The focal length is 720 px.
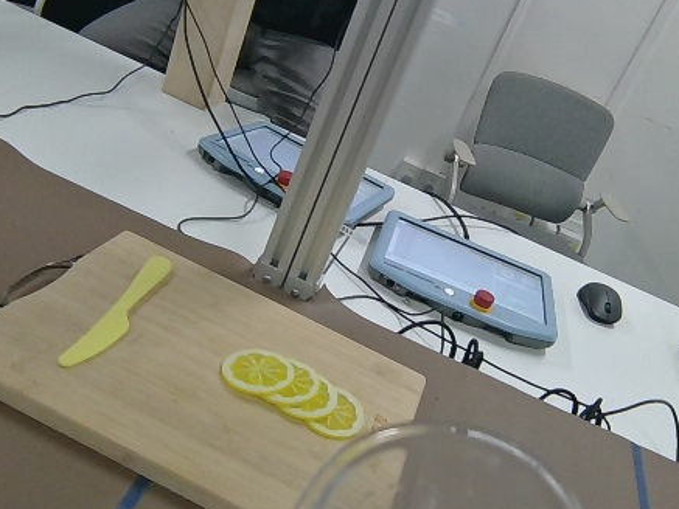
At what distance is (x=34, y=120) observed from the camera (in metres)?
1.11

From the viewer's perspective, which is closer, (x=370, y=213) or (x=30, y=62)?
(x=370, y=213)

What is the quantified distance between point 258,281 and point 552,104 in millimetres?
1784

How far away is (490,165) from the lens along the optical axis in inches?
89.91

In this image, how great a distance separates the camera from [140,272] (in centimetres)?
65.7

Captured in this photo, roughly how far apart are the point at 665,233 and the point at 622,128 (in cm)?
43.1

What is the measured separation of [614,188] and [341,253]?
1.77 meters

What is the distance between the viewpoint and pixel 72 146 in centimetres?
108.5

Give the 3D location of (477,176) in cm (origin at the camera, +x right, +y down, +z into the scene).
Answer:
(44.4, -25.2, 228.7)

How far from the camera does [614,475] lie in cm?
68.5

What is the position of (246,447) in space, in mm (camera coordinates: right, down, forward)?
(-68, 142, 533)

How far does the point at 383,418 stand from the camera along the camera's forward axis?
0.61 metres

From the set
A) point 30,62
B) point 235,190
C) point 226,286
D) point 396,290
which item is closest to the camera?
point 226,286

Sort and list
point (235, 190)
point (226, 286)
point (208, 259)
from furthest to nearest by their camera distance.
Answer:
point (235, 190) → point (208, 259) → point (226, 286)

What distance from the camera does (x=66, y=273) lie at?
24.69 inches

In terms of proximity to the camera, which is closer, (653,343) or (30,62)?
(653,343)

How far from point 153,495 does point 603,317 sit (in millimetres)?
903

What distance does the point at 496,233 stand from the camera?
1.35 meters

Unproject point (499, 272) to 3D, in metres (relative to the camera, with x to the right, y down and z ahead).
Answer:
(0.260, 0.029, 1.158)

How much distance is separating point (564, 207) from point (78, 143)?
5.488ft

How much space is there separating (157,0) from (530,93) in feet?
3.94

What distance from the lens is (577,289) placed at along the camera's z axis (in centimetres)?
128.4

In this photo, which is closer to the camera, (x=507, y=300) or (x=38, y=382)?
(x=38, y=382)
